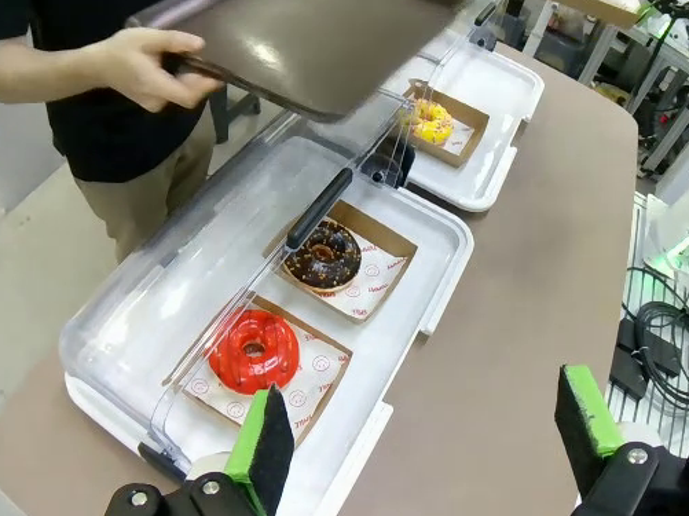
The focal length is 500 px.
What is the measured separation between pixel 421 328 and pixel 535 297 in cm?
19.1

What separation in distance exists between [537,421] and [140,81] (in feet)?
1.807

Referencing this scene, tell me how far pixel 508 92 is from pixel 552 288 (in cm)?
43.4

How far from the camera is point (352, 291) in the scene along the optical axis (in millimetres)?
572

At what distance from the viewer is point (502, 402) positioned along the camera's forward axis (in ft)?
1.771

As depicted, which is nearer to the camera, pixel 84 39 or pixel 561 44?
pixel 84 39

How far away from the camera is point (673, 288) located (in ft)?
2.892

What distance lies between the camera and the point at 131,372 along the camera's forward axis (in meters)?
0.483

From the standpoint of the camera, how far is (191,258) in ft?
1.846

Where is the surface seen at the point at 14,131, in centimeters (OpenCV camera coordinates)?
(-142.0, -52.2, 175.3)

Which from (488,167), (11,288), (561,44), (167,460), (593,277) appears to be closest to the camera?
(167,460)

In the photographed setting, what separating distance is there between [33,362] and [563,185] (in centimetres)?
148.4

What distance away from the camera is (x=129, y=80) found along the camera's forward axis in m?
0.400

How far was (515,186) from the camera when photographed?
74.8cm

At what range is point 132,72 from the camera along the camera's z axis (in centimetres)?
39.6

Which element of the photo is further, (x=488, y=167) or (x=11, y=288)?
(x=11, y=288)

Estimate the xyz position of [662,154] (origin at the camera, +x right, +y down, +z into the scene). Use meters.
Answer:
(1.657, -0.534, 2.195)

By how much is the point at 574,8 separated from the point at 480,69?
0.378 meters

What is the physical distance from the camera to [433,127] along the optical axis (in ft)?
2.425

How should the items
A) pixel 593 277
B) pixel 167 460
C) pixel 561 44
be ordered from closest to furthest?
pixel 167 460 < pixel 593 277 < pixel 561 44

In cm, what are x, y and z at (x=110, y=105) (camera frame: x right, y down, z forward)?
(-32.4, -20.6, 61.1)

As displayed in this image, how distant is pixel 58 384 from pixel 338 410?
0.985ft

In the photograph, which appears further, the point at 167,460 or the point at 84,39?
the point at 84,39
